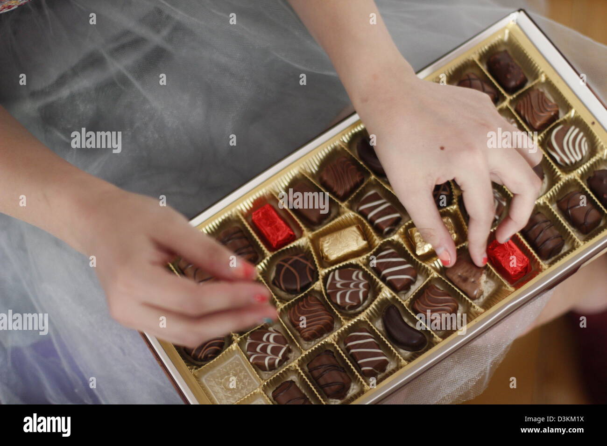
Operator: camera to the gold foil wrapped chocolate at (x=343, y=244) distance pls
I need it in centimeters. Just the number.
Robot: 43.7
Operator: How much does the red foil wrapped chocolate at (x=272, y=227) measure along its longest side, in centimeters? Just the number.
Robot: 2.9
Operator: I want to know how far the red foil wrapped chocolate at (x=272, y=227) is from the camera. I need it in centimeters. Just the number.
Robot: 43.6
